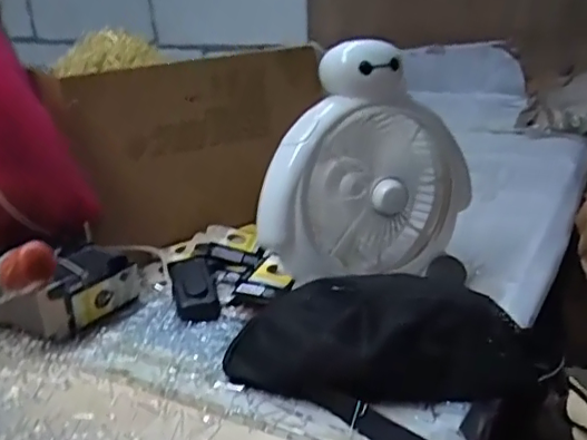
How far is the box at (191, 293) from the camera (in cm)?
75.6
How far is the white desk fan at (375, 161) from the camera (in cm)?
71.6
